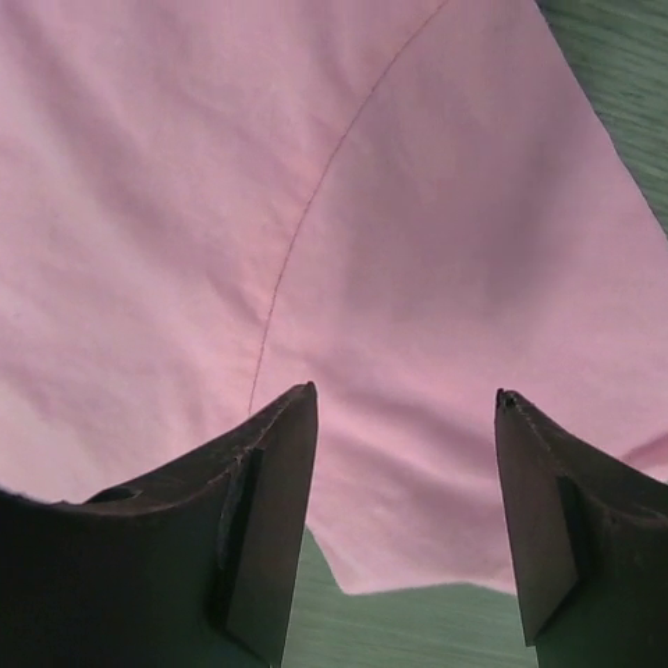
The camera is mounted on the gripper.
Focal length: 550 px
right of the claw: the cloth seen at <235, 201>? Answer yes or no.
no
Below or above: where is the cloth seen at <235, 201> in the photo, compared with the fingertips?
above
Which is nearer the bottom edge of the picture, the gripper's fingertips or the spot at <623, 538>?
the spot at <623, 538>
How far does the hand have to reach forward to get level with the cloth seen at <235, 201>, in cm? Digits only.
4.7
